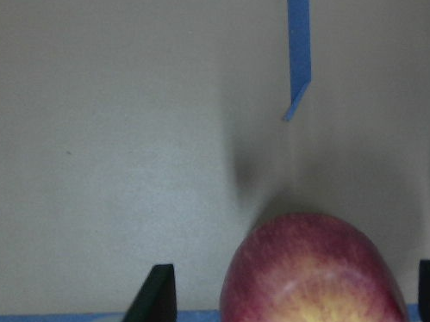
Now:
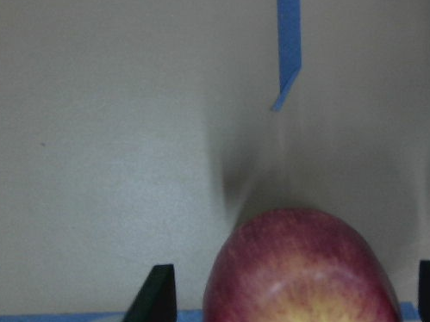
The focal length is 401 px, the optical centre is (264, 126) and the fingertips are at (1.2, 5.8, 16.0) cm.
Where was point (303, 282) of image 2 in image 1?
[314, 281]
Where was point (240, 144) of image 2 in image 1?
[254, 152]
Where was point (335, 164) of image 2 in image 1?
[344, 170]
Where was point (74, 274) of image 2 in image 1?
[97, 275]
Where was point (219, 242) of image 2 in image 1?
[234, 245]
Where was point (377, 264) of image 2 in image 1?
[385, 266]
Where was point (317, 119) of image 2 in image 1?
[327, 128]
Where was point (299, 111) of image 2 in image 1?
[310, 121]
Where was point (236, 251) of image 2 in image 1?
[251, 253]
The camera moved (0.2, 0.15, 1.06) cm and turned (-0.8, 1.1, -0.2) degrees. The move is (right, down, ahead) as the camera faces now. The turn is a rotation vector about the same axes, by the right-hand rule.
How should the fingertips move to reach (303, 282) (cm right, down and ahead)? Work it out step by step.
In image 1: (314, 281)
Lens distortion: small
Corrected for the turn = (314, 281) rotated by (0.8, -1.1, 0.2) degrees = (305, 274)
Shift in y = 274 - 282 = -8 px, too small to triangulate
Estimated depth: about 12.8 cm
Right of the camera = (x - centre x) * depth / focal length = (303 - 264) * 12.8 / 401 = 1.2 cm
Down from the camera = (y - centre y) * depth / focal length = (282 - 126) * 12.8 / 401 = 5.0 cm
Offset = (right, down, depth) - fingertips = (1.2, 5.0, 12.8) - (1.2, 5.8, 16.0) = (0.0, -0.8, -3.2) cm
Between the fingers? maybe
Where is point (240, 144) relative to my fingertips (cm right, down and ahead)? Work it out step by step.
In image 1: (254, 152)
Lens distortion: small
Corrected for the turn = (254, 152) rotated by (0.8, -1.1, 0.2) degrees = (246, 146)
Shift in x = 246 - 240 = 6 px, too small to triangulate
Estimated depth: about 18.2 cm
Right of the camera = (x - centre x) * depth / focal length = (240 - 264) * 18.2 / 401 = -1.1 cm
Down from the camera = (y - centre y) * depth / focal length = (144 - 126) * 18.2 / 401 = 0.8 cm
Offset = (right, down, depth) - fingertips = (-1.1, 0.8, 18.2) - (1.2, 5.8, 16.0) = (-2.3, -5.0, 2.2) cm
Between the fingers? no
